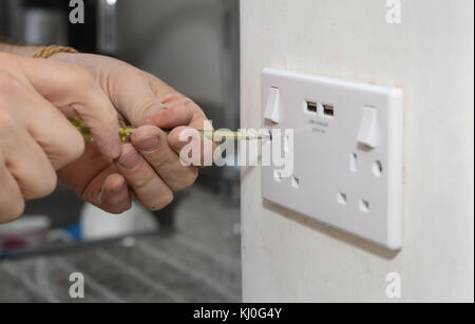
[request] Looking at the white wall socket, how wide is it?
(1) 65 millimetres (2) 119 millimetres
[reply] (2)
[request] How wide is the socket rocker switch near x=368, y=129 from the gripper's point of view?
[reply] 10 millimetres.
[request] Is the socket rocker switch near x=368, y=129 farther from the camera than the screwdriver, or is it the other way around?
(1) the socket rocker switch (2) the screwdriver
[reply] (2)
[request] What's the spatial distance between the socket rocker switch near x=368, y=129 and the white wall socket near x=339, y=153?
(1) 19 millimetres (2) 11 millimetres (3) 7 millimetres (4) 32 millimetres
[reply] (4)
